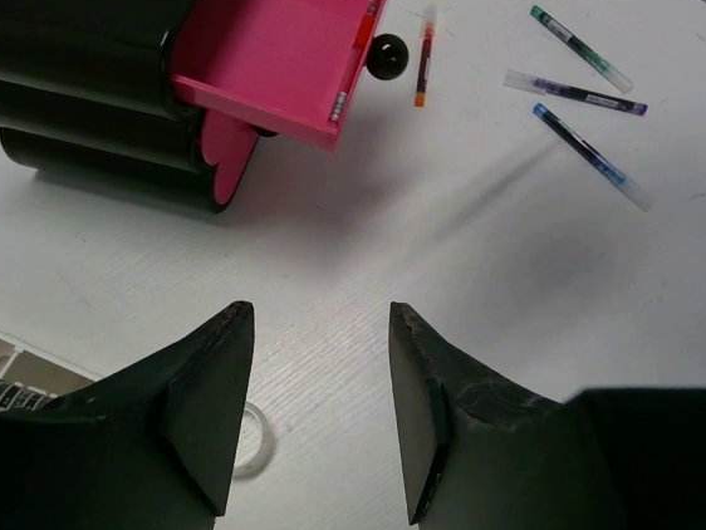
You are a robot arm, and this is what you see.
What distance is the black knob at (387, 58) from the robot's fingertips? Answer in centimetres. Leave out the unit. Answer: 24
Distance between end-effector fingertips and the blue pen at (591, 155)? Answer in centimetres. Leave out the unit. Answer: 42
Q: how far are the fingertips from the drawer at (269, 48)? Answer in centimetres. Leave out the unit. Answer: 26
